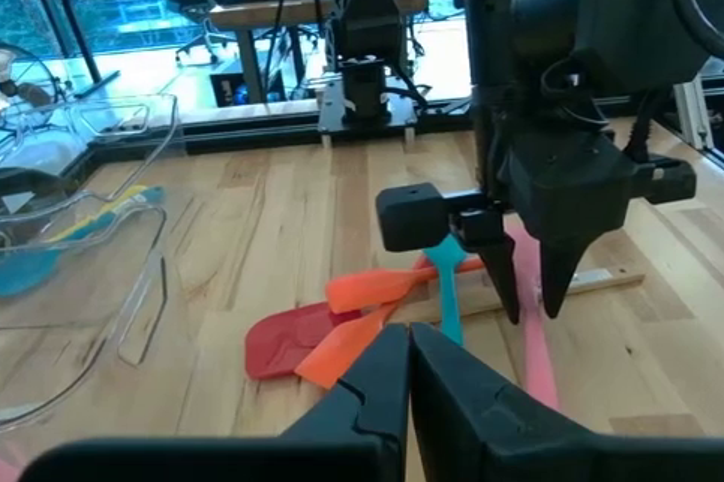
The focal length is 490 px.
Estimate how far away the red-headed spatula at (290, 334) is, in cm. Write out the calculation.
Physical span ≈ 7.6 cm
Endpoints: (246, 373), (325, 304)
Span in the image = √((325 − 246)² + (373 − 304)²) = 105 px
Depth = focal length × physical span / span in the image = 490 × 7.6 / 105 = 35.5 cm
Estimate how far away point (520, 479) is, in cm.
4.8
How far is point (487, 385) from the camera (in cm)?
7.3
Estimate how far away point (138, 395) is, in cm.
31.8
